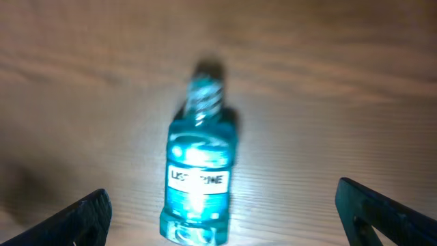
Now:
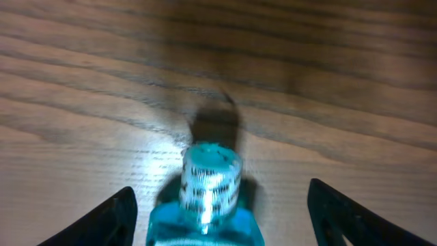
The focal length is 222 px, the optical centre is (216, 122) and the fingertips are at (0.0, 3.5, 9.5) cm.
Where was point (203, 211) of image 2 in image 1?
[196, 113]
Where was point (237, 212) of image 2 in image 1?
[222, 125]
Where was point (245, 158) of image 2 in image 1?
[229, 93]
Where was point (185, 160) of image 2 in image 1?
[188, 84]
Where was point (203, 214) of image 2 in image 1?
[196, 114]
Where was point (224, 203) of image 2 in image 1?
[209, 108]
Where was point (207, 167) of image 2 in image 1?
[199, 85]
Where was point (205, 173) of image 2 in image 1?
[198, 89]
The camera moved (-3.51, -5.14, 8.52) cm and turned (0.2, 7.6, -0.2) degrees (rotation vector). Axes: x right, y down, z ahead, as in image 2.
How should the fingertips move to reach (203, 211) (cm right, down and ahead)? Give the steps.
Same point in image 1: (196, 113)
Lens distortion: small
Corrected for the turn = (196, 113) rotated by (-0.2, -7.6, 0.2) degrees = (166, 113)
Disparity in y = 113 − 211 = -98 px
Pixels from centre = 113 − 122 = -9 px
Depth = (focal length × move down − pixels from centre × move ahead) ÷ disparity = (222 × (-5.14) − (-9) × 8.52) ÷ (-98) = (-1141.08 − (-76.68)) ÷ (-98) = -1064.4 ÷ (-98) = 10.9 cm
Right of the camera = (x − centre x) × depth ÷ focal length = (203 − 216) × 10.9 ÷ 222 = -0.6 cm
Down from the camera = (y − centre y) × depth ÷ focal length = (211 − 122) × 10.9 ÷ 222 = 4.4 cm
From the fingertips = (right, down, depth) − fingertips = (-0.6, 4.4, 10.9) − (0.0, 3.5, 9.5) = (-0.6, 0.9, 1.4) cm
Is that point where the fingertips would close? maybe
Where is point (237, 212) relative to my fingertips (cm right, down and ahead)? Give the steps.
Same point in image 1: (222, 125)
Lens distortion: small
Corrected for the turn = (222, 125) rotated by (-0.2, -7.6, 0.2) degrees = (192, 126)
Disparity in y = 126 − 212 = -86 px
Pixels from centre = 126 − 122 = 4 px
Depth = (focal length × move down − pixels from centre × move ahead) ÷ disparity = (222 × (-5.14) − 4 × 8.52) ÷ (-86) = (-1141.08 − 34.08) ÷ (-86) = -1175.16 ÷ (-86) = 13.7 cm
Right of the camera = (x − centre x) × depth ÷ focal length = (237 − 216) × 13.7 ÷ 222 = 1.3 cm
Down from the camera = (y − centre y) × depth ÷ focal length = (212 − 122) × 13.7 ÷ 222 = 5.6 cm
From the fingertips = (right, down, depth) − fingertips = (1.3, 5.6, 13.7) − (0.0, 3.5, 9.5) = (1.3, 2.1, 4.2) cm
Is that point where the fingertips would close? no
